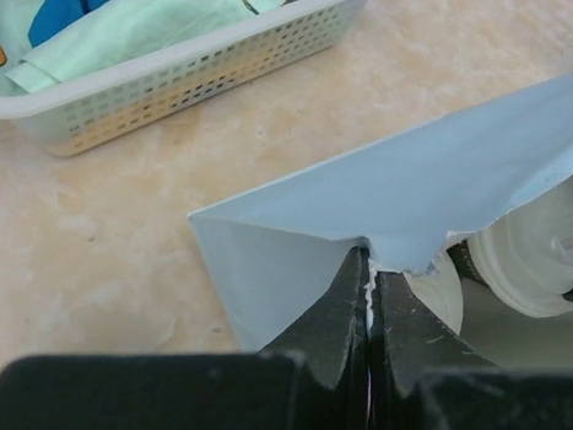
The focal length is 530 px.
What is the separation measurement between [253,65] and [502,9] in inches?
12.75

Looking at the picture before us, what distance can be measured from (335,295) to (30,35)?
38.7 centimetres

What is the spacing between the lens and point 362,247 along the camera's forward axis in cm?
14.4

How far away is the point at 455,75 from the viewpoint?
0.51m

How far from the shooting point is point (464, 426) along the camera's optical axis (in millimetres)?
31

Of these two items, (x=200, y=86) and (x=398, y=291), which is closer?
(x=398, y=291)

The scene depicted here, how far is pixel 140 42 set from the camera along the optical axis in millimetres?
346

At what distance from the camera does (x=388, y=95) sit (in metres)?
0.49

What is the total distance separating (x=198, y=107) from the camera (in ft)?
1.50

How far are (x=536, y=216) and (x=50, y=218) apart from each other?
325 millimetres

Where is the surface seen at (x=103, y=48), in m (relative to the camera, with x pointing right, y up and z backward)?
(-0.108, 0.100, -0.336)

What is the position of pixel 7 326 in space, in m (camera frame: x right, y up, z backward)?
(-0.170, -0.068, -0.360)

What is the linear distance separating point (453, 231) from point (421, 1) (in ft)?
1.65

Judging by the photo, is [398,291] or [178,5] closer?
[398,291]

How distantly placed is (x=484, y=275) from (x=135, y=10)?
0.27 meters

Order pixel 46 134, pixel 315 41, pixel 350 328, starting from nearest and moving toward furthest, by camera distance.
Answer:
pixel 350 328
pixel 46 134
pixel 315 41

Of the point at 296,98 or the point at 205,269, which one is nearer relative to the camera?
the point at 205,269

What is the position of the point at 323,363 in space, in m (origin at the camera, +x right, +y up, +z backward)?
(0.005, -0.021, -0.076)

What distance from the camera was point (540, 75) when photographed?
0.52 metres

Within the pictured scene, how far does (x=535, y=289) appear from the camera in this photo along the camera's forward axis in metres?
0.21

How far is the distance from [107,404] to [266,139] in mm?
421

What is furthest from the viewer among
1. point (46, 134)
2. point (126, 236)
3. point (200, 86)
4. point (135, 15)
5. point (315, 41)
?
point (315, 41)

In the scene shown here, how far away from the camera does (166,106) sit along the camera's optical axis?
1.386 feet
